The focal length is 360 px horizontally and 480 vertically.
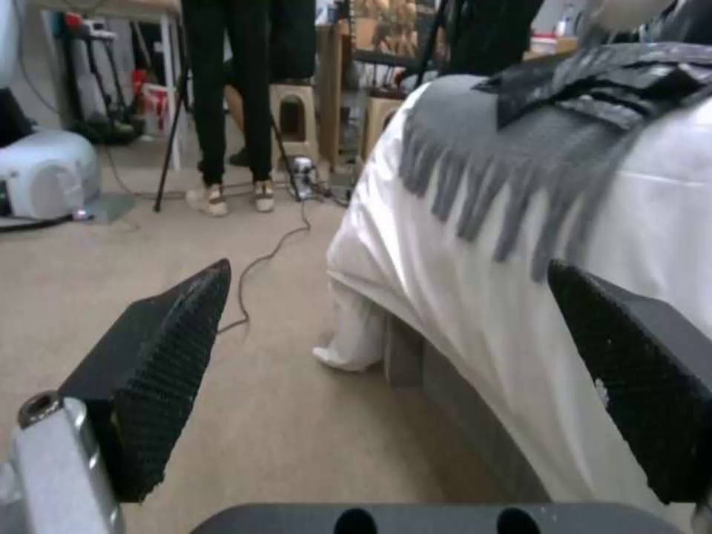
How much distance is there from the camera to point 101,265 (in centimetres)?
131.3

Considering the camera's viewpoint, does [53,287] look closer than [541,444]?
No

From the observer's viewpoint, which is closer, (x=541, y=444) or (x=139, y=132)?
(x=541, y=444)

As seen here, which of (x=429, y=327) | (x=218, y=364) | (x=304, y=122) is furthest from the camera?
(x=304, y=122)

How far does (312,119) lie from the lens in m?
2.745

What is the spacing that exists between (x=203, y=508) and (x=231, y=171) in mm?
2053

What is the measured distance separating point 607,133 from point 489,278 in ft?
0.586

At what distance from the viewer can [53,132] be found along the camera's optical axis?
5.526 ft

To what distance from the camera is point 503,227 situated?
1.437 ft

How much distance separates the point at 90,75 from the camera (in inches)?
113.50

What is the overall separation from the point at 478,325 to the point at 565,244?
0.168 metres

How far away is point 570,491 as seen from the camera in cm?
37.1

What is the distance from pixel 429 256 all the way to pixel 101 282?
1.170 m

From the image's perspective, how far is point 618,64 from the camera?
0.351m

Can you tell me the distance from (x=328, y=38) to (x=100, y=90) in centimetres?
187.2

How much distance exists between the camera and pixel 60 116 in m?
2.454

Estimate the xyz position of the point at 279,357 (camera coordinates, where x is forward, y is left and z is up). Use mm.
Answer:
(992, 217, -186)

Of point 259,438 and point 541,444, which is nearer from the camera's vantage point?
point 541,444

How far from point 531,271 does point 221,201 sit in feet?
5.590

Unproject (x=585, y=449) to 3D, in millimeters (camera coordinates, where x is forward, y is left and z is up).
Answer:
(339, -215, -130)

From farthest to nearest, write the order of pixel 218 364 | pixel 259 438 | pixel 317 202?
1. pixel 317 202
2. pixel 218 364
3. pixel 259 438

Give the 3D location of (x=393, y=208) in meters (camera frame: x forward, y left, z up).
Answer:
(0.712, -0.069, 0.086)

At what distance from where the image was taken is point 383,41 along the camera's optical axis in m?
2.020
